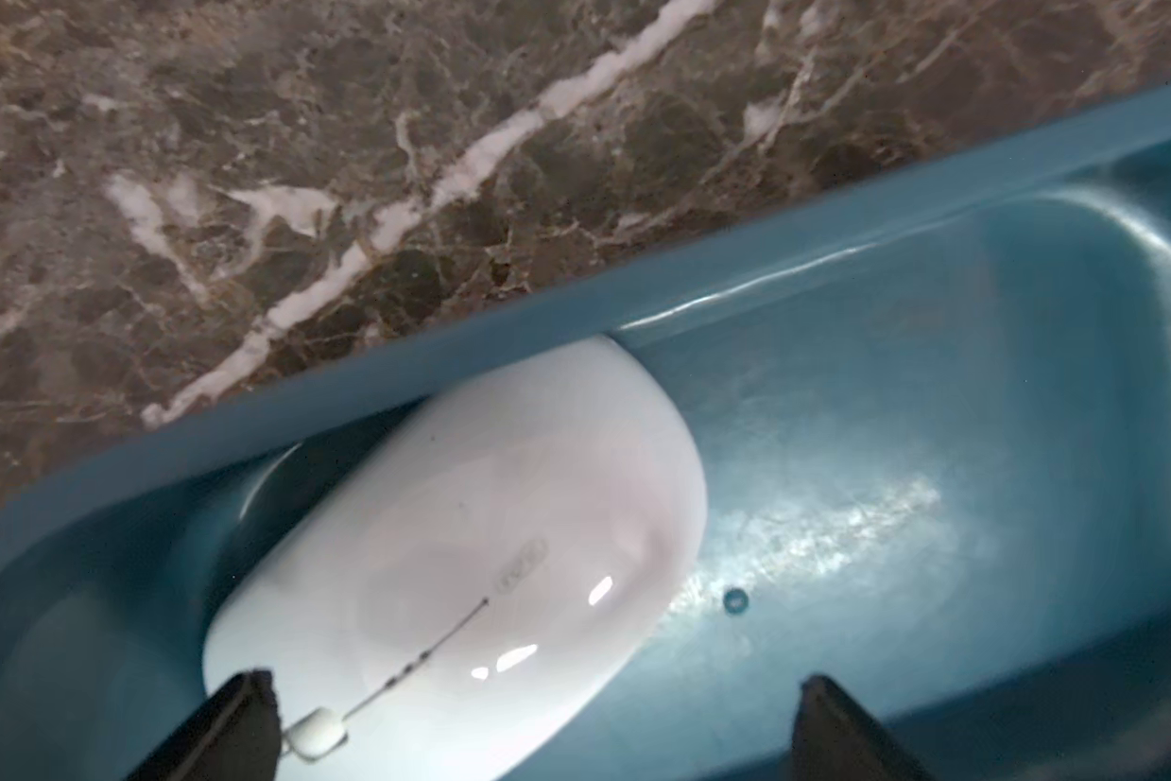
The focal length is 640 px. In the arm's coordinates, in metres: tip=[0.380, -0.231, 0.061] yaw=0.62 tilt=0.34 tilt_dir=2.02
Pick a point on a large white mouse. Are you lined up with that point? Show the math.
Large white mouse: at (490, 564)
Going straight down, the gripper lands at: (526, 655)
Offset right in the image ~ -0.005 m
Offset up in the image ~ 0.015 m
Image right, in the arm's axes = (cos(yaw), sin(yaw)) = (cos(0.62), sin(0.62)) = (0.814, 0.581)
Image up, in the arm's axes = (-sin(yaw), cos(yaw)) = (-0.581, 0.814)
Move = offset right * image right + offset up * image up = -0.005 * (0.814, 0.581) + 0.015 * (-0.581, 0.814) = (-0.013, 0.009) m
New position = tip + move = (0.380, -0.231) + (-0.013, 0.009) = (0.367, -0.222) m
Distance to move = sqrt((-0.013)**2 + 0.009**2) = 0.016 m
Lined up (within 0.02 m)? 0.016 < 0.02, so yes
